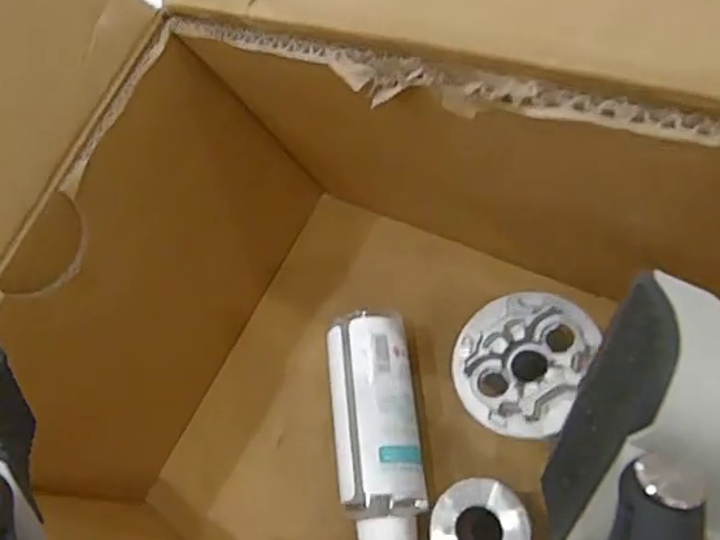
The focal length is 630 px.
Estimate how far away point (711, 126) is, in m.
0.149
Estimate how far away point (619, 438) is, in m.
0.085
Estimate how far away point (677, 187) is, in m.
0.174
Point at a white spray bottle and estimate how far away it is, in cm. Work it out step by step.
Position in the image: (375, 413)
Edge pixels: (337, 475), (423, 464)
Span in pixels = √((423 − 337)² + (475 − 464)²) = 87 px
True span ≈ 3.9 cm
Depth = focal length × true span ÷ span in pixels = 630 × 3.9 ÷ 87 = 28.2 cm
